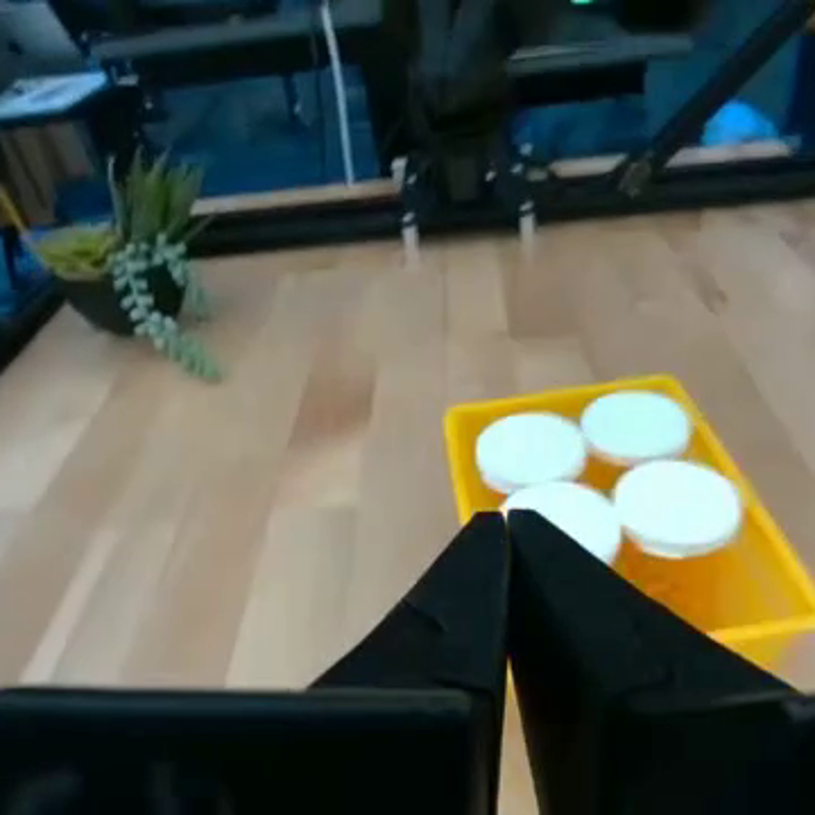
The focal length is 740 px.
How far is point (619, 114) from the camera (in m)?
1.041
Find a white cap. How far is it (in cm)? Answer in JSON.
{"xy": [678, 501], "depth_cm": 28.0}
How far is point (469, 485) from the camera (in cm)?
32.2
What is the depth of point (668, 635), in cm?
6.8
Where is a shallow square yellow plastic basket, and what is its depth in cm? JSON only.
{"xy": [759, 607], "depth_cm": 26.3}
